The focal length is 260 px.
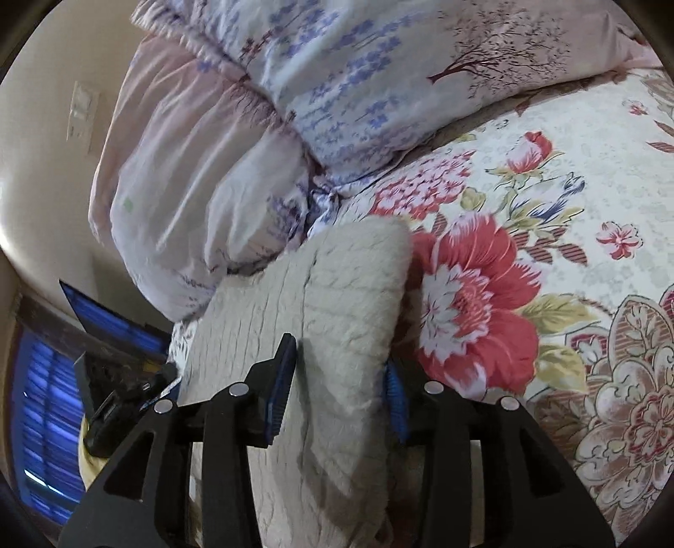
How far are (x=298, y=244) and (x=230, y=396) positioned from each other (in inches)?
8.82

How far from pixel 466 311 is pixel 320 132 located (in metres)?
0.190

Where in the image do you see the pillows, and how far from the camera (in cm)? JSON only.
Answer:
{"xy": [337, 84], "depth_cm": 16.8}

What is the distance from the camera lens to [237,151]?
0.769ft

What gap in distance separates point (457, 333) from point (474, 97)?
0.183m

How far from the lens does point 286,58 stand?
6.22 inches

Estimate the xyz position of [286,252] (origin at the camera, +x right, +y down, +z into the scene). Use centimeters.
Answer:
(-5.6, -2.4, 29.0)

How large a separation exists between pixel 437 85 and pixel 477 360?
0.629 feet

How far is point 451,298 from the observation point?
135 millimetres

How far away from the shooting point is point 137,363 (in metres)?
1.910

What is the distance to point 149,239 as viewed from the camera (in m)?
0.286

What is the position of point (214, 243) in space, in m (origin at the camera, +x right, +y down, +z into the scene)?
(-0.147, -0.037, 0.288)

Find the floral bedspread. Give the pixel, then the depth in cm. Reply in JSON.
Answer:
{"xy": [547, 189], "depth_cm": 11.2}

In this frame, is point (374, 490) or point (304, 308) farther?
point (304, 308)

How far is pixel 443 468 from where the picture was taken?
0.149ft

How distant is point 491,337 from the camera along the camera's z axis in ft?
0.360

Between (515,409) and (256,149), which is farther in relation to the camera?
(256,149)

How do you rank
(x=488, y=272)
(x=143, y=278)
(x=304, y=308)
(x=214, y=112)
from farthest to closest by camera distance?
(x=143, y=278), (x=214, y=112), (x=304, y=308), (x=488, y=272)

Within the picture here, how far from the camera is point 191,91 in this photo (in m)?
0.188
